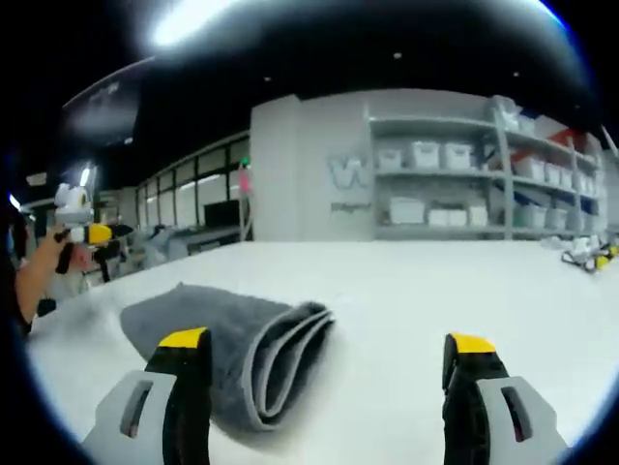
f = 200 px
Please tell me the depth of the point at column 331, row 108 as seen from the camera. Measure in centimetres. Tell me briefly. Answer: The point at column 331, row 108 sits about 242 centimeters away.
Are the camera and the point at column 204, row 208 separated by more than 200 centimeters? Answer: Yes.
Calculate the distance from the point at column 204, row 208 to the point at column 480, row 236. Measure in centimetres. Tell me briefly. Answer: They're about 470 centimeters apart.
Along the viewing direction, how far away is the point at column 353, row 148? Measure in centimetres. Tell me briefly. Answer: Around 245 centimeters.
Find the distance between the point at column 480, row 236 and the camera. Measure in centimetres. Tell me briefly. Answer: Approximately 206 centimeters.
Distance from the point at column 353, row 148 to the point at column 353, row 209? Measure in centimetres. Tell me briefly. Answer: roughly 81 centimeters
From where this photo was taken, how far away is the point at column 236, row 193? Measure in centimetres. Tell me briefly. Answer: It's 356 centimeters away.
Work out how far the point at column 342, row 395 is from the camera's viewpoint. Measure in centimetres. Tell me briefly. Answer: About 14 centimeters from the camera.
